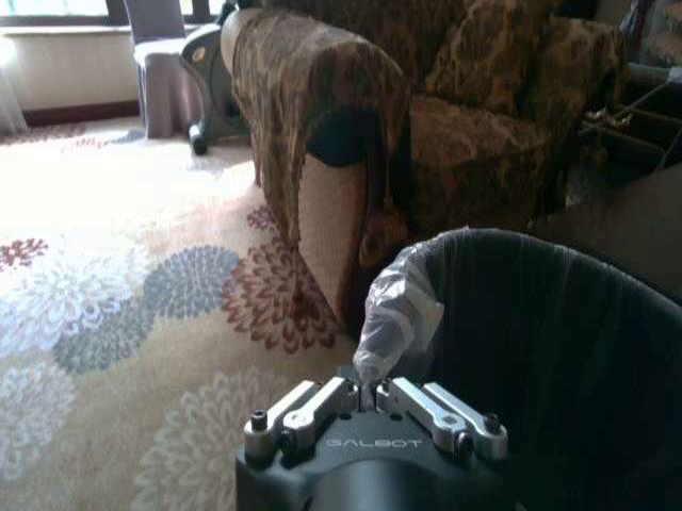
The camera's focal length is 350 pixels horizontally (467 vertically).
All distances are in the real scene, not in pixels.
| spatial distance the spot at pixel 585,62 to the spot at pixel 268,305 | 4.1ft |
| line length the spot at pixel 148,220 to the spot at pixel 245,78 | 3.1ft |
| the spot at pixel 249,80 → the spot at pixel 492,106 length | 2.9ft |
| shallower of the spot at pixel 148,220 and the spot at pixel 245,78 | the spot at pixel 245,78 |
| the spot at pixel 249,80 or the spot at pixel 20,242 in front | the spot at pixel 249,80 |
| camera-to-spot at pixel 492,106 distance | 4.2ft |
| the spot at pixel 268,305 range from camera | 4.2ft |
| camera depth of the spot at pixel 585,62 | 3.7ft |
